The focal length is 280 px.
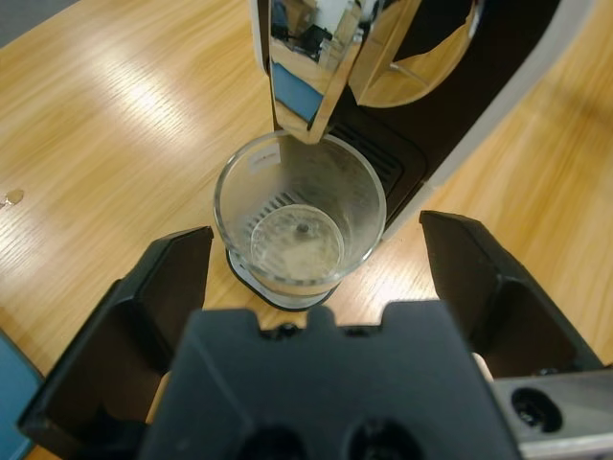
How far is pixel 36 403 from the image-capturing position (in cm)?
5.1

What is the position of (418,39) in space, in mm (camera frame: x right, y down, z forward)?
(27, -53, 71)

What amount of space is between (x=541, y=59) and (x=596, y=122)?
1.188 ft

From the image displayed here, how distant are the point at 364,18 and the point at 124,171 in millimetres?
239

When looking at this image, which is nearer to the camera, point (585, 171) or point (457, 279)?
point (457, 279)

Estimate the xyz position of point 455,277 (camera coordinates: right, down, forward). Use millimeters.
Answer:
(48, 10, 95)

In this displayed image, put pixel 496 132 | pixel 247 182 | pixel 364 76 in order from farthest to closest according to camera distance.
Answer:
pixel 496 132, pixel 247 182, pixel 364 76

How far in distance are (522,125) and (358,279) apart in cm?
24.6

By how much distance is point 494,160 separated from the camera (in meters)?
0.272

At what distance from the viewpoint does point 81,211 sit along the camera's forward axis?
0.721 ft

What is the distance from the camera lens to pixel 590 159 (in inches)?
11.23

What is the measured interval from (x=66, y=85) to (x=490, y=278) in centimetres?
36.6

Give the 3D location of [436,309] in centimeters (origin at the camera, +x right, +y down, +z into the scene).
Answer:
(2.4, 1.2, 5.6)

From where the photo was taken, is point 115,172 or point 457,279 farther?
point 115,172

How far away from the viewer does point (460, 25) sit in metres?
0.067

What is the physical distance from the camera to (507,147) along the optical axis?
0.916ft

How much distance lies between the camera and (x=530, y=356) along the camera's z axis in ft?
0.230

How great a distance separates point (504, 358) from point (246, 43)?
34.5 cm

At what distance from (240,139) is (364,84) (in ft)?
0.640

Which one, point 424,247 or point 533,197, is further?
point 533,197

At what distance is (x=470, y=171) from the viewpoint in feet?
0.872

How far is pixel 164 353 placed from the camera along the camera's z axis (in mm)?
84

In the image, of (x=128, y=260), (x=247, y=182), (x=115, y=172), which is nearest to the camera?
(x=247, y=182)
